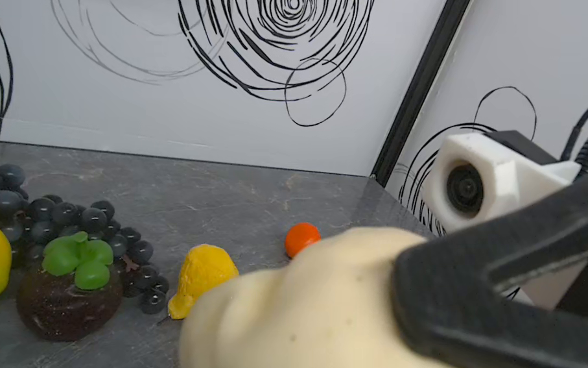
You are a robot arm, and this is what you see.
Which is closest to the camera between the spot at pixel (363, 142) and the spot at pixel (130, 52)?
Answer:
the spot at pixel (130, 52)
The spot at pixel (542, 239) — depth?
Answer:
7.3 cm
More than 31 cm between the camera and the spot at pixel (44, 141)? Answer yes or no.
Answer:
yes
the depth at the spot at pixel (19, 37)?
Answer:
54.5 cm
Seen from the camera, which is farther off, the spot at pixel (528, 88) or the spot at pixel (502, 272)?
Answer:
the spot at pixel (528, 88)
